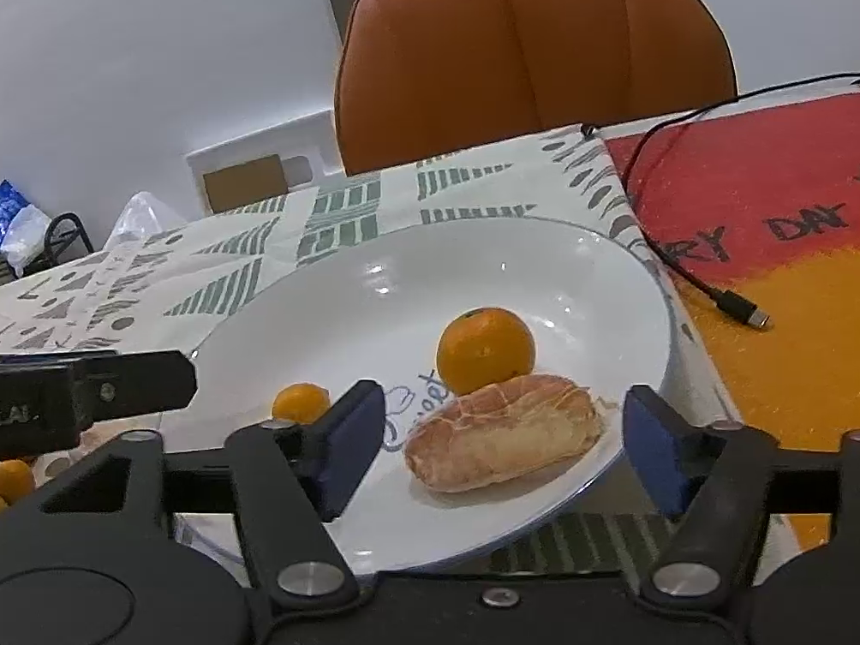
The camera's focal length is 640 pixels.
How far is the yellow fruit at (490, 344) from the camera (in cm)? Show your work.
Actual size: about 3.8 cm
Edge pixels: (436, 363), (529, 332)
Size in the image = sqrt((529 - 436)^2 + (363 - 332)^2) = 98 px
Distance from the camera = focal length * actual size / size in the image = 640 * 3.8 / 98 = 24.8 cm
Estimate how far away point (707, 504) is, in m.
0.071
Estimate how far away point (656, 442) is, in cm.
10.3
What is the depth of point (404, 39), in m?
0.715
